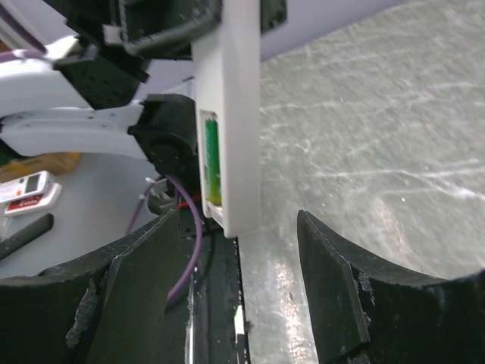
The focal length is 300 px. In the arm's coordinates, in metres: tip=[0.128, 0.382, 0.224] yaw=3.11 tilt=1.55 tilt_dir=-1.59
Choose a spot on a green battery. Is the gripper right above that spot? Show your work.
Green battery: pixel (213, 167)
Going straight down, the gripper lands at: (237, 217)
Gap right in the picture ≈ -0.007 m
Gap up in the picture ≈ 0.022 m
Picture right, in the arm's axes = (cos(yaw), sin(yaw)) = (cos(3.11), sin(3.11)) = (-1.000, 0.032)
Picture up, in the arm's axes = (-sin(yaw), cos(yaw)) = (-0.032, -1.000)
Move = gap right × picture right + gap up × picture up = -0.007 × (-1.000, 0.032) + 0.022 × (-0.032, -1.000) = (0.006, -0.022) m
New position = tip + move = (0.128, 0.382) + (0.006, -0.022) = (0.134, 0.360) m
Length of the move = √(0.006² + (-0.022)²) = 0.023 m
Lined up (within 0.02 m)? 0.023 ≥ 0.02, so no
